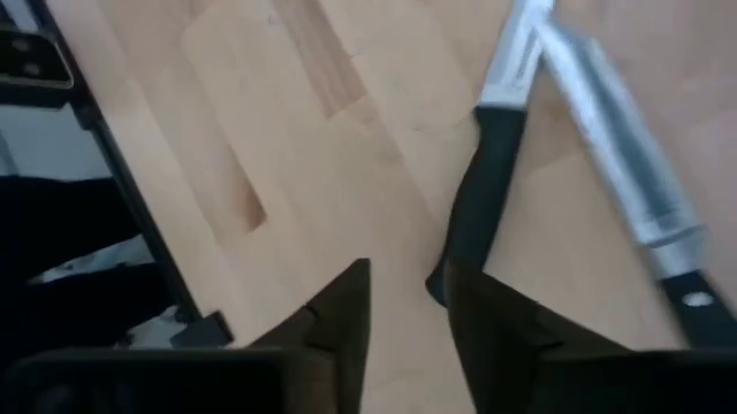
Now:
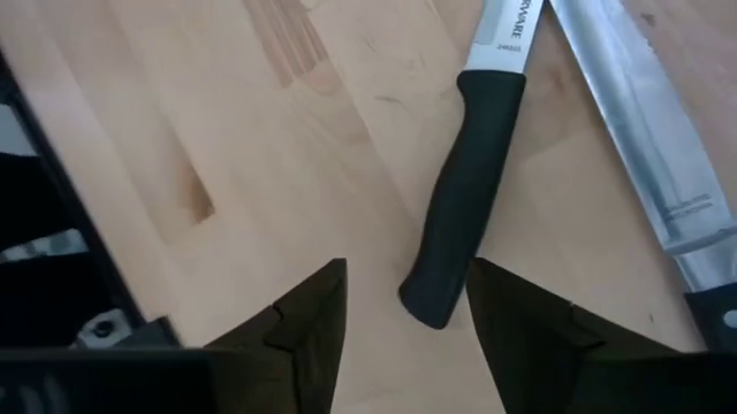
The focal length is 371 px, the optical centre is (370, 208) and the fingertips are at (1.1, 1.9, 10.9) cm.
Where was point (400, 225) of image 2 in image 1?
[426, 228]
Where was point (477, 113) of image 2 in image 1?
[488, 139]
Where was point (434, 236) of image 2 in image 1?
[456, 237]
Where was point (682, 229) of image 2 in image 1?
[654, 229]
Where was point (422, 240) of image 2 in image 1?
[445, 242]
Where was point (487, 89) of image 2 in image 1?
[497, 119]
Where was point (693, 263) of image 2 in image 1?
[663, 256]
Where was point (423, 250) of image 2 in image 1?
[446, 250]
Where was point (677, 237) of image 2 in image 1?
[650, 235]
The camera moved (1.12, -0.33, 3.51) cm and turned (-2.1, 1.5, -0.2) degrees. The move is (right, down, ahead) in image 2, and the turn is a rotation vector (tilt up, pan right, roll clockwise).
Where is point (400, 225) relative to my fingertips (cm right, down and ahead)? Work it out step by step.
Match in image 1: (426, 228)
Lens distortion: small
With the camera's turn undone = (426, 228) rotated by (2.1, -1.5, 0.2) degrees = (416, 215)
Shift in x = 416 - 400 = 16 px
Pixels from centre = 416 - 370 = 46 px
Depth = (focal length * move right - pixels from centre * move ahead) / shift = (371 * 1.12 - 46 * 3.51) / 16 = (415.52 - 161.46) / 16 = 254.06 / 16 = 15.9 cm
Right of the camera = (x - centre x) * depth / focal length = (400 - 370) * 15.9 / 371 = 1.3 cm
Down from the camera = (y - centre y) * depth / focal length = (225 - 208) * 15.9 / 371 = 0.7 cm
Offset = (right, down, depth) - fingertips = (1.3, 0.7, 15.9) - (1.1, 1.9, 10.9) = (0.2, -1.2, 5.0) cm
Would closing now pinch that exact spot? no
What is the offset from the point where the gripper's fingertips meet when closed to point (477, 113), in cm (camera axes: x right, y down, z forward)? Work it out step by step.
Match in image 1: (488, 139)
Lens distortion: small
With the camera's turn undone = (488, 139) rotated by (2.1, -1.5, 0.2) degrees = (478, 126)
Shift in y = 126 - 113 = 13 px
Pixels from centre = 126 - 208 = -82 px
Depth = (focal length * move down - pixels from centre * move ahead) / shift = (371 * (-0.33) - (-82) * 3.51) / 13 = (-122.43 - (-287.82)) / 13 = 165.39 / 13 = 12.7 cm
Right of the camera = (x - centre x) * depth / focal length = (477 - 370) * 12.7 / 371 = 3.7 cm
Down from the camera = (y - centre y) * depth / focal length = (113 - 208) * 12.7 / 371 = -3.3 cm
Offset = (right, down, depth) - fingertips = (3.7, -3.3, 12.7) - (1.1, 1.9, 10.9) = (2.6, -5.2, 1.8) cm
Would closing now pinch that exact spot? no
